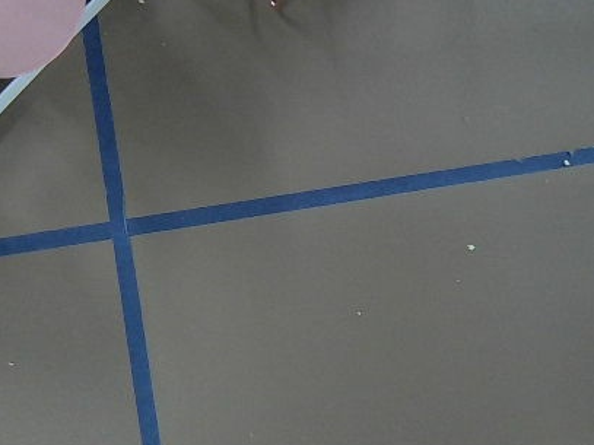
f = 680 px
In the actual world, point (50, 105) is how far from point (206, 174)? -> approx. 3.7 inches
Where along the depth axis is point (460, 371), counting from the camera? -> approx. 15.4 inches
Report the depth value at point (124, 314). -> approx. 14.8 inches
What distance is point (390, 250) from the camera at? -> approx. 15.4 inches
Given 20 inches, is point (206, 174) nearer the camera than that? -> yes
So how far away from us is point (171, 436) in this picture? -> approx. 14.7 inches
